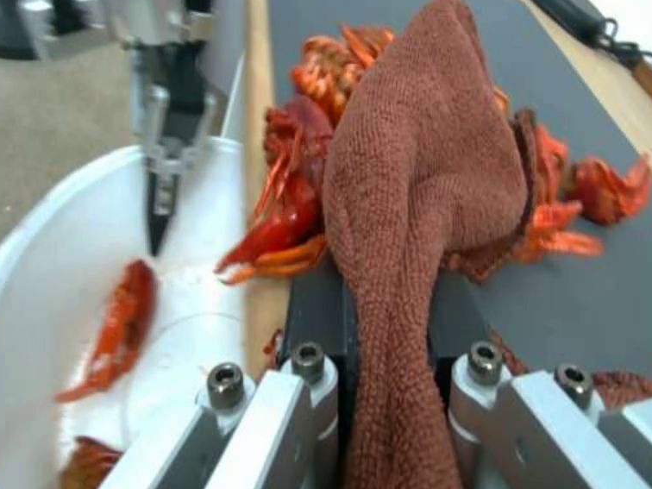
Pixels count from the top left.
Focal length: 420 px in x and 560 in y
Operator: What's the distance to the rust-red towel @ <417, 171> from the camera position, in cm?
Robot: Roughly 12.8 cm
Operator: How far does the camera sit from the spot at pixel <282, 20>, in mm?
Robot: Roughly 270 mm
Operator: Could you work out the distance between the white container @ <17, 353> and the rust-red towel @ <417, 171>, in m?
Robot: Roughly 0.252 m
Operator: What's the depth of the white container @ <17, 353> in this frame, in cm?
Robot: Roughly 25.1 cm
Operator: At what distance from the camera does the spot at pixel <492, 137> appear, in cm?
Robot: Roughly 14.2 cm
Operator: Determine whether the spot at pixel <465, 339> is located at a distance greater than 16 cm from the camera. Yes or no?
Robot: No
